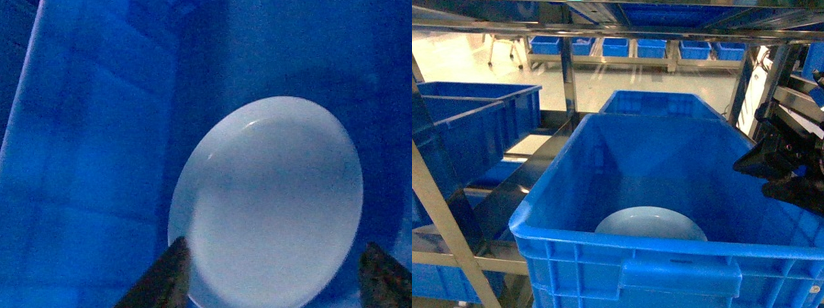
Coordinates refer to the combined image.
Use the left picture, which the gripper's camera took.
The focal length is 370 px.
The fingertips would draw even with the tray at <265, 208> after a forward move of 7.2 in.
